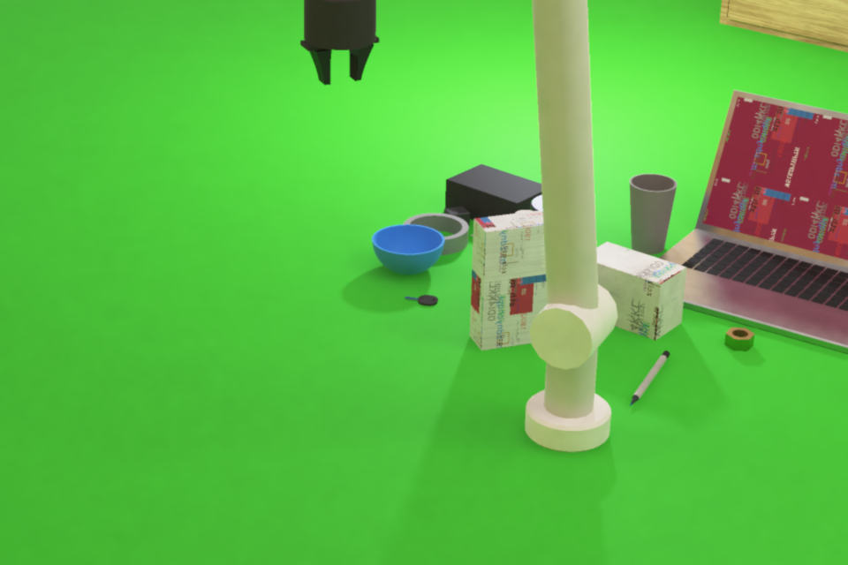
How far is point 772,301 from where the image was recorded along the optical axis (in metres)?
2.297

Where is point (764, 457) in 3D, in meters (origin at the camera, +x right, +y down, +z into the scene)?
(0.388, 0.200, 1.964)

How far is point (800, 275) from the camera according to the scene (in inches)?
93.32

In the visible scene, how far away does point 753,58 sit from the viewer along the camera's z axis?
324.7cm

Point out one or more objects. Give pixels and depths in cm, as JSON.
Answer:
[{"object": "box", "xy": [642, 290], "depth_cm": 220.1}, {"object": "key", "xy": [424, 300], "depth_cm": 229.9}]

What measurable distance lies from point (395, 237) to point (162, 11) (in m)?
1.224

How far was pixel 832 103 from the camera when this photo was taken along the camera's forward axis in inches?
119.38

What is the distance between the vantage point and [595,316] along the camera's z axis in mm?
1913

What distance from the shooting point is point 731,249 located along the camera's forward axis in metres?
2.444

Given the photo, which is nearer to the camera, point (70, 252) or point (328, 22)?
point (328, 22)

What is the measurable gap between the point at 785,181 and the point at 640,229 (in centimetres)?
21.9

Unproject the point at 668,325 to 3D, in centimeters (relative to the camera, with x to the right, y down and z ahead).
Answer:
(31.6, 5.5, 223.1)

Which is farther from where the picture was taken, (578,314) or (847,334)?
(847,334)

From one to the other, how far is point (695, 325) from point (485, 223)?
333 millimetres

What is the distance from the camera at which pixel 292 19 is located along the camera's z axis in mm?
3408

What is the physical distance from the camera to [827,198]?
7.939 ft

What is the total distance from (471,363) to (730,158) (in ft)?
1.917
